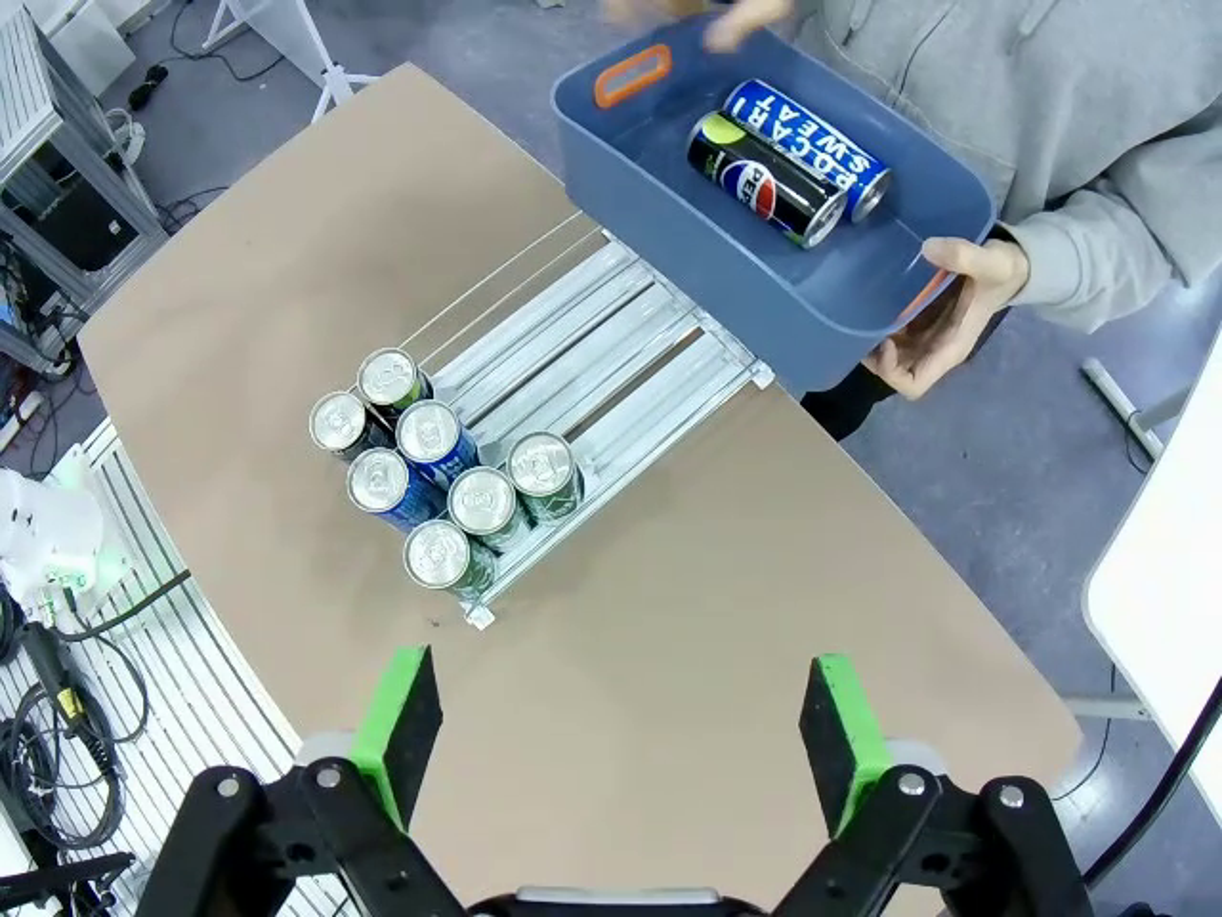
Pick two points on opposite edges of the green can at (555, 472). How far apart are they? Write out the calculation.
Actual span ≈ 4.6 cm
Endpoints: (520, 490), (575, 462)
Apparent span = √((575 - 520)² + (490 - 462)²) = 62 px
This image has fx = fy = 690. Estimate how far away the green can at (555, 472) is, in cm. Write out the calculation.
Depth = focal length × actual span / apparent span = 690 × 4.6 / 62 = 51.2 cm
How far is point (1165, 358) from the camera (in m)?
1.667
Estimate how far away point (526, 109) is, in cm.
178.2
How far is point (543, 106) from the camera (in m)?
1.786
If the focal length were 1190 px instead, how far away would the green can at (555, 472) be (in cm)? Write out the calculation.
Depth = focal length × actual span / apparent span = 1190 × 4.6 / 62 = 88.3 cm
